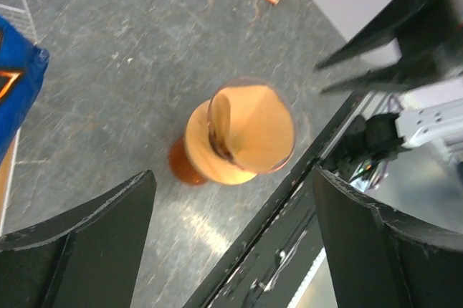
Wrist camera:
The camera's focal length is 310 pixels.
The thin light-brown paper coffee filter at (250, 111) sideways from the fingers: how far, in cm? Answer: 2.0 to the right
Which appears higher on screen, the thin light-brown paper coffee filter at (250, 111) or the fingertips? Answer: the thin light-brown paper coffee filter at (250, 111)
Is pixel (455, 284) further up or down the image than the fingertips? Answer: down
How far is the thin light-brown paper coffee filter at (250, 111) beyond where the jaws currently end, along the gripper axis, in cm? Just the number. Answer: 19.6
